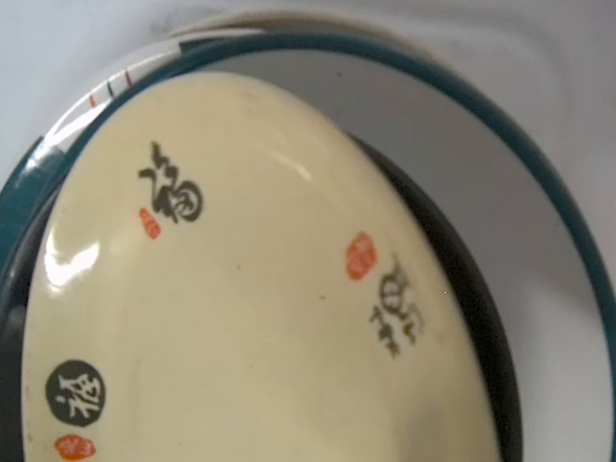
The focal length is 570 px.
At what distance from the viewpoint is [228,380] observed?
0.430ft

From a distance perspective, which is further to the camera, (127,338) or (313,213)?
(127,338)

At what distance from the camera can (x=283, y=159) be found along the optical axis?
116mm

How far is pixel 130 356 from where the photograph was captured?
0.147 m

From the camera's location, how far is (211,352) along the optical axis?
133 millimetres

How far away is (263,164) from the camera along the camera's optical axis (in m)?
0.119

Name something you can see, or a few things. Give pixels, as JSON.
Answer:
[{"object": "black plate", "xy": [489, 317]}]

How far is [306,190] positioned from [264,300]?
0.025m

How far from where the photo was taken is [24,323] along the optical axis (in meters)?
0.176

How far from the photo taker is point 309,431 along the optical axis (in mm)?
118

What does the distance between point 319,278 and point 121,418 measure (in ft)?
0.223

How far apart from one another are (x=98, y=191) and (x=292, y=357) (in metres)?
0.063

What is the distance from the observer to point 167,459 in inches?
5.59

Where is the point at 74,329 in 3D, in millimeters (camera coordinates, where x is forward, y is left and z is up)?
(156, 56, -23)

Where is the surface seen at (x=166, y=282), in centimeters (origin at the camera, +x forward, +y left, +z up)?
(13.9, 3.1, -1.1)

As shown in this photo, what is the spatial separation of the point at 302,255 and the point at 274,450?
0.040m
